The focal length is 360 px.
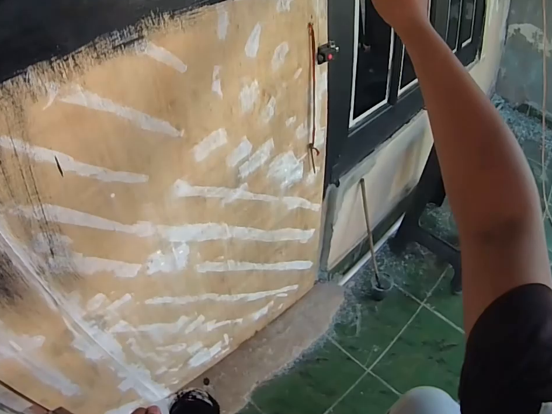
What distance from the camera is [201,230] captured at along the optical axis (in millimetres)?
621

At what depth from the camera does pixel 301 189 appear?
2.635ft

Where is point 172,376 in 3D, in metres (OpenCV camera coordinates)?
(-0.256, 0.457, 0.854)

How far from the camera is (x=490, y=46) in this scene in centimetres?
169.7

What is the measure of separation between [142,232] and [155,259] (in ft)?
0.231

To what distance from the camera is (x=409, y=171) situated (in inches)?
51.65

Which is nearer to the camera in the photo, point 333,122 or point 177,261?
point 177,261

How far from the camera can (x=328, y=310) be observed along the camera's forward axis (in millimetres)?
1158

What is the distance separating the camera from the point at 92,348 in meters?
0.577

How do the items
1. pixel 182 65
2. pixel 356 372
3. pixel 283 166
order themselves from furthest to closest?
pixel 356 372 > pixel 283 166 > pixel 182 65

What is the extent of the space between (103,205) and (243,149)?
251mm

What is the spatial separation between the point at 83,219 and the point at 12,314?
0.198 m

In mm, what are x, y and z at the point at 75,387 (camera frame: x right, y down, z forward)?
(-392, 389, 595)

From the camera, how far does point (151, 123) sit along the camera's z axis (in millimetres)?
439

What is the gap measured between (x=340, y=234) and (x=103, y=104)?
85.3 centimetres

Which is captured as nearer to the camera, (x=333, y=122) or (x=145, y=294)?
(x=145, y=294)

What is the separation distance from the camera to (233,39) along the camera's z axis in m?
0.463

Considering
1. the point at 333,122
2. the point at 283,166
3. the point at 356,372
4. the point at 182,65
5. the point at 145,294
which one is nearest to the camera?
the point at 182,65

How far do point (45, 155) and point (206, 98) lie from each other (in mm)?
237

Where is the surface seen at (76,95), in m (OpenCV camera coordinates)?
(-0.219, -0.123, 0.342)

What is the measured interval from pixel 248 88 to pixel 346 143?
41.1 cm

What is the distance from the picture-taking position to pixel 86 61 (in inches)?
13.05

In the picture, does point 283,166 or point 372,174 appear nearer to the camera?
point 283,166
